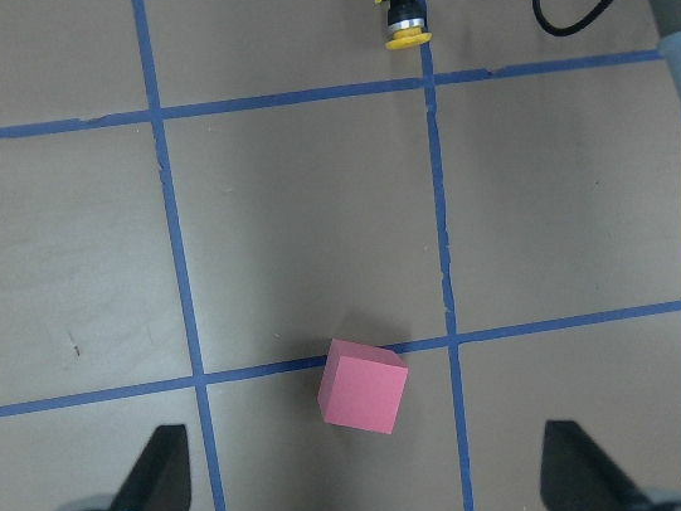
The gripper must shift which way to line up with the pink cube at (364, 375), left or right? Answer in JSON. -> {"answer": "right"}
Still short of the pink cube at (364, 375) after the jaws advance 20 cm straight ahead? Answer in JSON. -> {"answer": true}
